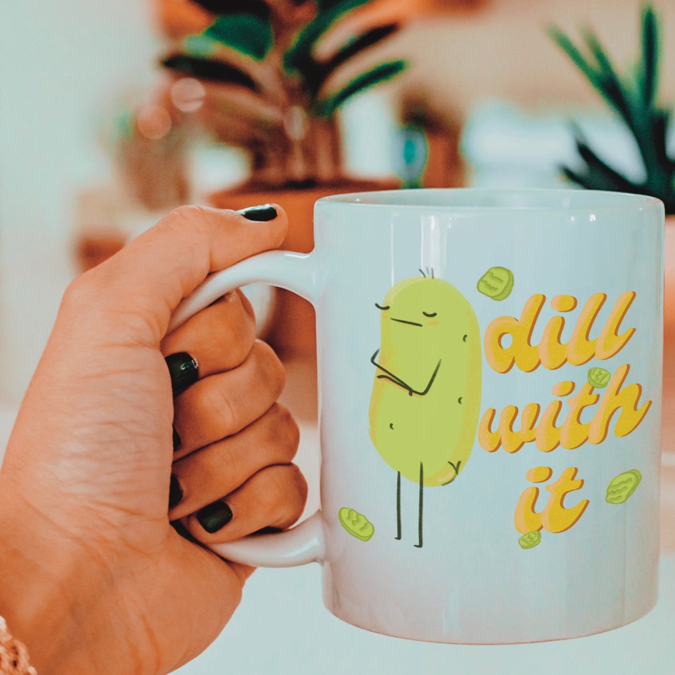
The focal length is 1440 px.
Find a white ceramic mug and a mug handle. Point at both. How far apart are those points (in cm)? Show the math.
White ceramic mug: pixel (478, 412), depth ≈ 30.4 cm
Mug handle: pixel (303, 285), depth ≈ 32.5 cm
Difference across the image ≈ 4.8 cm
Depth difference = 32.5 − 30.4 = 2.1 cm
Distance = √(difference across the image² + depth difference²) = √(4.8² + 2.1²) = 5.2 cm
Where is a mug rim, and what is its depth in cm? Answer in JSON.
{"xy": [495, 199], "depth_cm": 35.8}
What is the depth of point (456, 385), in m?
0.304
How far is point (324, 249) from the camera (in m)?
0.321
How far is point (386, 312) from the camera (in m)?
0.309
